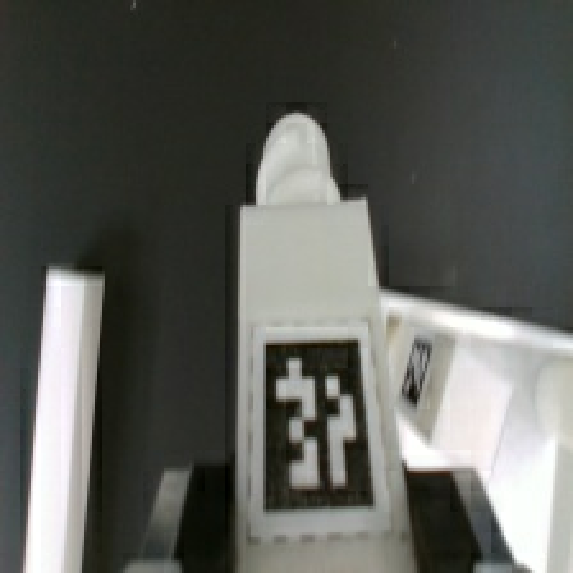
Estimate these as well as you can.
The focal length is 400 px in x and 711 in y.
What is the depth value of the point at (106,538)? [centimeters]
25.5 cm.
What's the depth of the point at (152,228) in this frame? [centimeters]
25.5 cm.
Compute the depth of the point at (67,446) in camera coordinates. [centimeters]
22.6 cm.
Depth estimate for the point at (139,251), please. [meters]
0.254 m.
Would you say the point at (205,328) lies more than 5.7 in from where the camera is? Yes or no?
Yes.
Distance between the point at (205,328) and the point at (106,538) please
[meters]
0.096 m.
